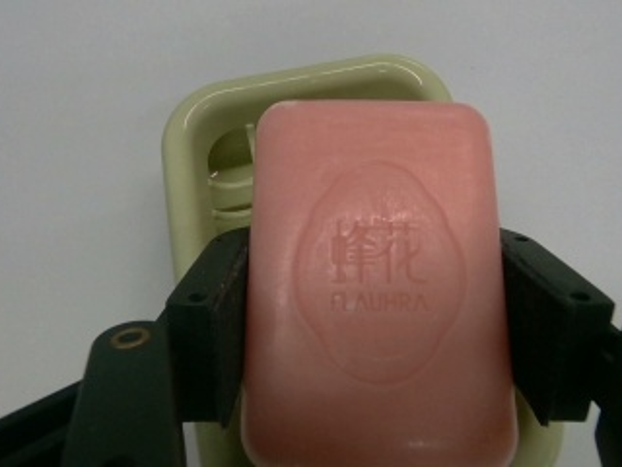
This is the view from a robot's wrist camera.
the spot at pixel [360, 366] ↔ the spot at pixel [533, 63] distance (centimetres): 15.1
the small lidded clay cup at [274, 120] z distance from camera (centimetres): can't see any small lidded clay cup
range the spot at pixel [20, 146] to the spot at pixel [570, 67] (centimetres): 21.0
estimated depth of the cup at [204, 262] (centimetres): not in this picture
